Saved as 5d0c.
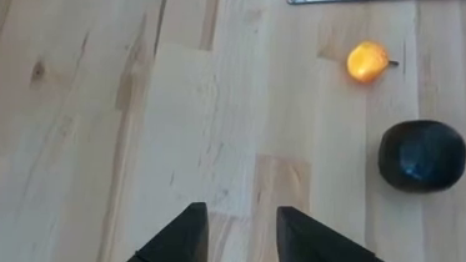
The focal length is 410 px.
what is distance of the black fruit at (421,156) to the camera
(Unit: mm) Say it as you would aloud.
Two hundred eighty-one millimetres
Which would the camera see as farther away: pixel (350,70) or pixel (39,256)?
Pixel (350,70)
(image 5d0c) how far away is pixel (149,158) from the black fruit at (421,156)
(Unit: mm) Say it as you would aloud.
One hundred eighty-eight millimetres
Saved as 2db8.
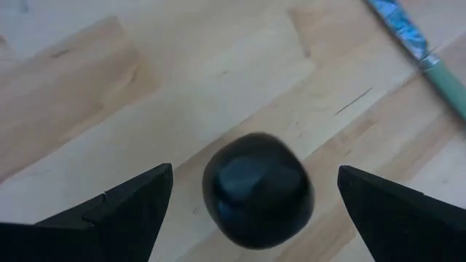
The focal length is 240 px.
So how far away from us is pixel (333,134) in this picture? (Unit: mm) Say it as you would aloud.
One hundred sixty-seven millimetres
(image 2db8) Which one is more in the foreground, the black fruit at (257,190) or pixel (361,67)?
The black fruit at (257,190)
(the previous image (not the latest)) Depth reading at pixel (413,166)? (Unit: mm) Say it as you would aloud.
Two hundred eighty-one millimetres
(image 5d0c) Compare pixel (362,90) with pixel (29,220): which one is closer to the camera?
Pixel (29,220)
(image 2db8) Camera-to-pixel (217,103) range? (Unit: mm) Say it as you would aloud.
One hundred forty-two millimetres
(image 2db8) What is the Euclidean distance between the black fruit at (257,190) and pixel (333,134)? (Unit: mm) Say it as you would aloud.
Ninety-one millimetres
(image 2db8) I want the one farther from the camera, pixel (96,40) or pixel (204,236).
Pixel (204,236)
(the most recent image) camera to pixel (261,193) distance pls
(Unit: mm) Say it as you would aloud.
One hundred three millimetres
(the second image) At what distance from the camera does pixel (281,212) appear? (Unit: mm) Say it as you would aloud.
One hundred four millimetres
